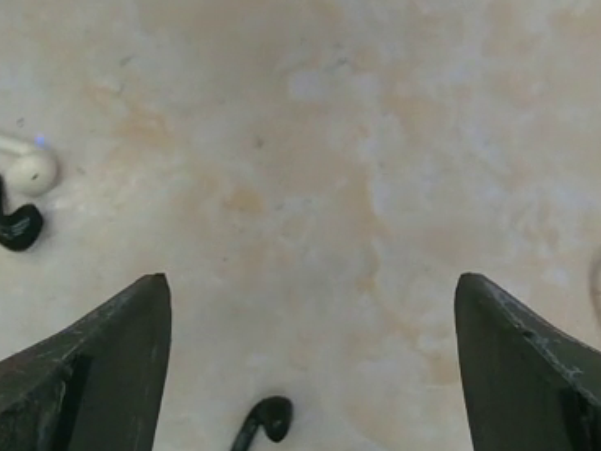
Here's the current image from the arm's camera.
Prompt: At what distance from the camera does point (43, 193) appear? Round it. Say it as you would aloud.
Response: eleven inches

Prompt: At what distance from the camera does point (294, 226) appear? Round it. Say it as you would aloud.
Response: eleven inches

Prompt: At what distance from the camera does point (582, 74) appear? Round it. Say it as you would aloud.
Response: thirteen inches

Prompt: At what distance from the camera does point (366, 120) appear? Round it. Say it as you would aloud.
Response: twelve inches

